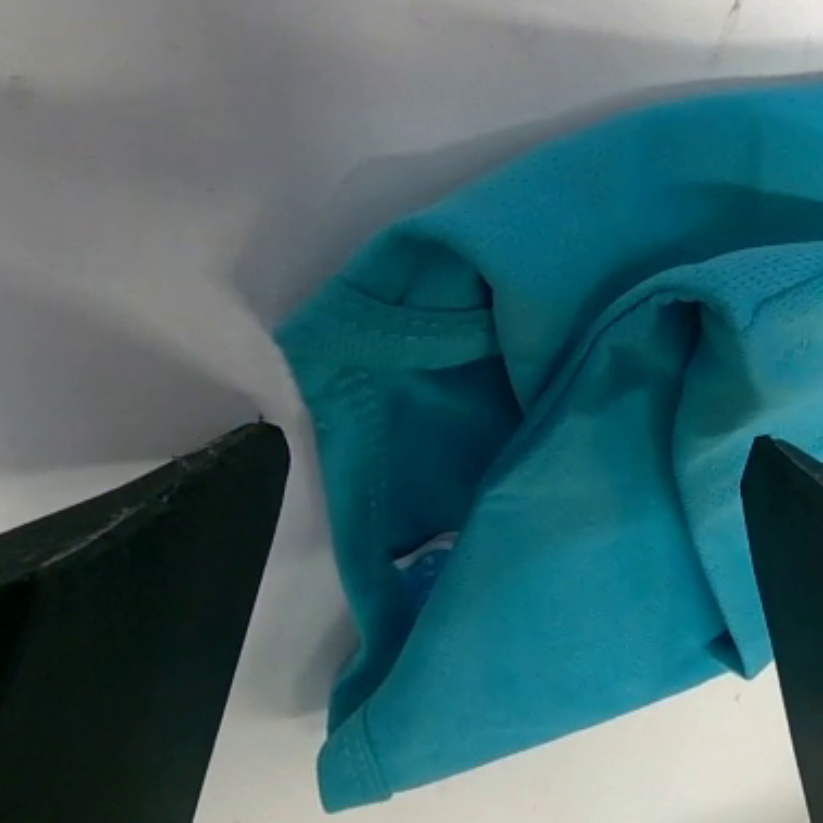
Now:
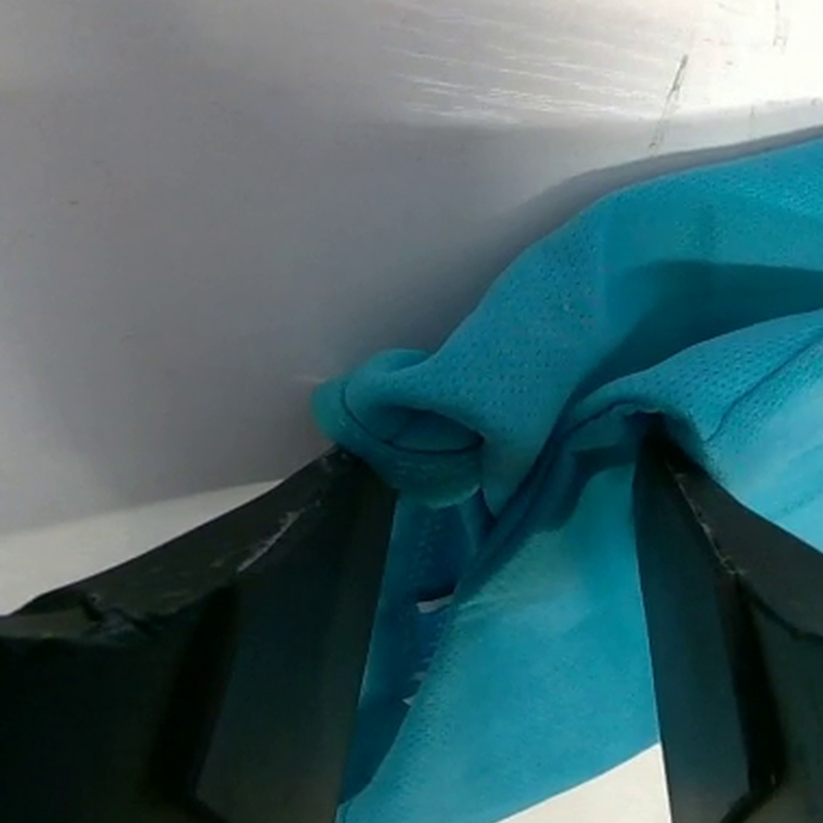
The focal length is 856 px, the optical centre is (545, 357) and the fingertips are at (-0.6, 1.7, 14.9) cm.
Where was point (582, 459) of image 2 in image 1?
[618, 353]
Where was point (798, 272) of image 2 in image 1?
out of view
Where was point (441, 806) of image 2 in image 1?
[459, 712]
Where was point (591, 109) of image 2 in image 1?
[653, 17]
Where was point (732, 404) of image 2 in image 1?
[775, 303]
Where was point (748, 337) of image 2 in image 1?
[789, 250]
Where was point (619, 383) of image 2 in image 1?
[657, 276]
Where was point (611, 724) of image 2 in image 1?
[631, 658]
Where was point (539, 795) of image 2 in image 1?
[558, 728]
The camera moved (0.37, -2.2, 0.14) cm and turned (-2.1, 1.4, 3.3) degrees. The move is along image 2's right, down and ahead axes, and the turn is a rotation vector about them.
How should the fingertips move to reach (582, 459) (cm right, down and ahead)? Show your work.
Same point in image 1: (618, 353)
Lens distortion: small
Corrected for the turn = (618, 353) rotated by (2.1, -1.4, -3.3) degrees = (596, 318)
Disparity in y = 318 − 459 = -141 px
Pixels from centre = 318 − 357 = -39 px
Depth = (focal length × move down − pixels from centre × move ahead) ÷ disparity = (856 × (-2.2) − (-39) × 0.14) ÷ (-141) = (-1883.2 − (-5.46)) ÷ (-141) = -1877.74 ÷ (-141) = 13.3 cm
Right of the camera = (x − centre x) × depth ÷ focal length = (582 − 545) × 13.3 ÷ 856 = 0.6 cm
Down from the camera = (y − centre y) × depth ÷ focal length = (459 − 357) × 13.3 ÷ 856 = 1.6 cm
From the fingertips = (right, down, depth) − fingertips = (0.6, 1.6, 13.3) − (-0.6, 1.7, 14.9) = (1.2, -0.1, -1.6) cm
Between the fingers? maybe
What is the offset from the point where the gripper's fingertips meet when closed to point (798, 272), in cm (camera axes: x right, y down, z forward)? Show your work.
Same point in image 1: out of view, so can't triangulate
Estimated depth ≈ 16.0 cm
Right of the camera = (x − centre x) × depth ÷ focal length = (798 − 545) × 16.0 ÷ 856 = 4.7 cm
Down from the camera = (y − centre y) × depth ÷ focal length = (272 − 357) × 16.0 ÷ 856 = -1.6 cm
From the fingertips = (right, down, depth) − fingertips = (4.7, -1.6, 16.0) − (-0.6, 1.7, 14.9) = (5.3, -3.3, 1.1) cm
Between the fingers? no
